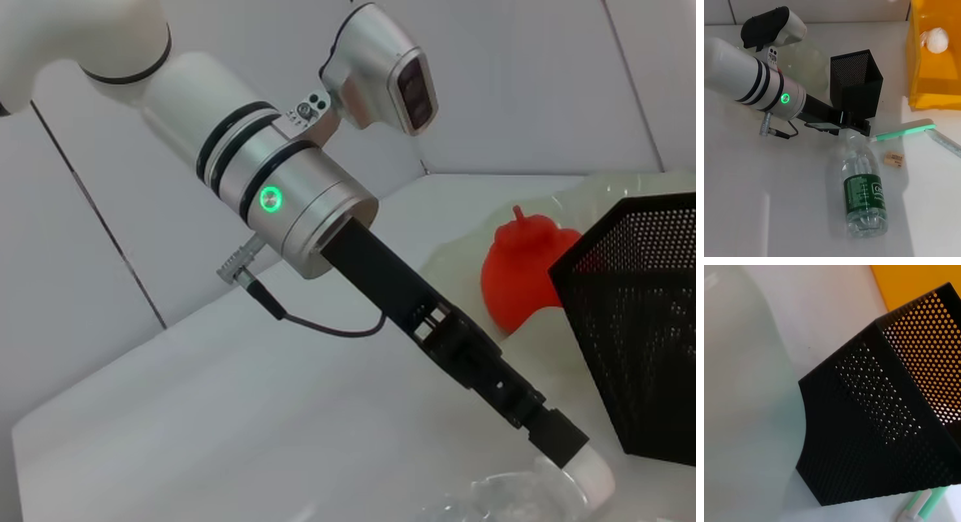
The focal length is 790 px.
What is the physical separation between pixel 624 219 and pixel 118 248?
2.130 feet

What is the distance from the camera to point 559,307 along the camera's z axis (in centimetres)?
51.0

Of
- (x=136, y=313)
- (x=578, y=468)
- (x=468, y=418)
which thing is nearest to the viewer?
(x=578, y=468)

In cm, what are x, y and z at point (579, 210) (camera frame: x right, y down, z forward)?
(18.9, -4.2, 65.2)

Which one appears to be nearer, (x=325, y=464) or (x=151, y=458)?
(x=325, y=464)

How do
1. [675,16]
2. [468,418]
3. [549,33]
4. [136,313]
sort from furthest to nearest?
[136,313] → [549,33] → [675,16] → [468,418]

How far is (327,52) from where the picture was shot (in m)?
0.991

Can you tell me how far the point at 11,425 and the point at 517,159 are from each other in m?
0.636

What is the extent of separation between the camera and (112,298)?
91.5cm

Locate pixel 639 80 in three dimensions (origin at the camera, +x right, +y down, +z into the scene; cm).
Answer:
(24.1, -15.1, 66.2)

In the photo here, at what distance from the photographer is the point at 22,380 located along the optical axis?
88.3 cm

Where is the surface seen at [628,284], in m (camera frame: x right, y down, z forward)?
(0.122, 0.010, 0.349)

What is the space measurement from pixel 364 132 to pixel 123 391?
0.444 meters

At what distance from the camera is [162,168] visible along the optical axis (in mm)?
923

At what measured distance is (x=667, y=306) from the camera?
341 mm

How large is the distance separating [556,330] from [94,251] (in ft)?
1.899

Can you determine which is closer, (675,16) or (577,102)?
(675,16)

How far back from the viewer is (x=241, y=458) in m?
0.573

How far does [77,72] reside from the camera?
2.848 ft

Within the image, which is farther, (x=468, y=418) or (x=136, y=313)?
(x=136, y=313)

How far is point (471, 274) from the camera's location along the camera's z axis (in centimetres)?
60.3

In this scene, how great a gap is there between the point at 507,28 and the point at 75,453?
0.569 meters

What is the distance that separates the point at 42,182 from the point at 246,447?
17.60 inches
